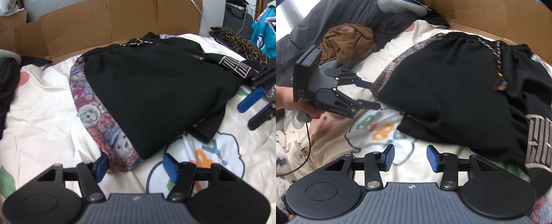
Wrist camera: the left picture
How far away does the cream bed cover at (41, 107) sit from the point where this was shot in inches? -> 9.2in
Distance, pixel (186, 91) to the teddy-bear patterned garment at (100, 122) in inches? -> 5.4in
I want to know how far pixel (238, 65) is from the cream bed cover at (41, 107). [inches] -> 18.4in
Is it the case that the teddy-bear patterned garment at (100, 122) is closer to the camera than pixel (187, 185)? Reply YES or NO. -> NO
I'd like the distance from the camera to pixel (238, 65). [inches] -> 10.4in
